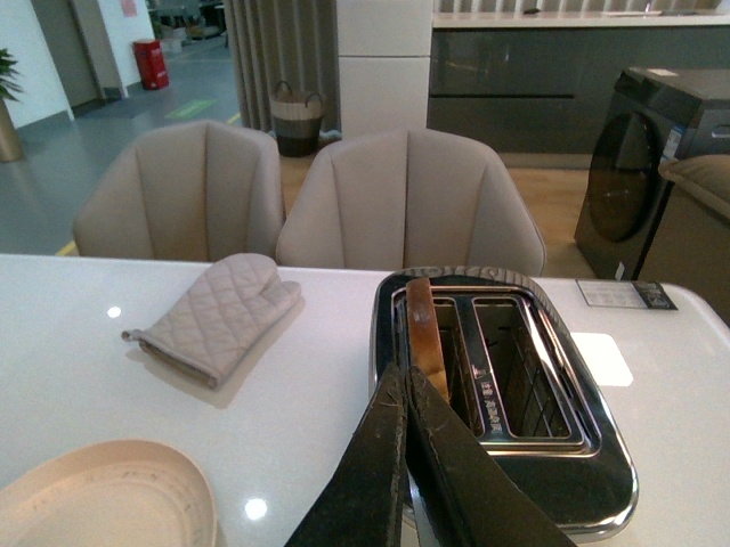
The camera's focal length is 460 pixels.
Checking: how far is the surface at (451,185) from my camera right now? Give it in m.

0.894 m

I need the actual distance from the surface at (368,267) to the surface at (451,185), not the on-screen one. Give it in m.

0.230 m

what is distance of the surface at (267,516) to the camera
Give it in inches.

16.7 in

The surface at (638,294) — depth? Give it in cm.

72.6 cm

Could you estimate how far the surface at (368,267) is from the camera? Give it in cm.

92.5 cm

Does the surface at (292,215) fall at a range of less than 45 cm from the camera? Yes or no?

No

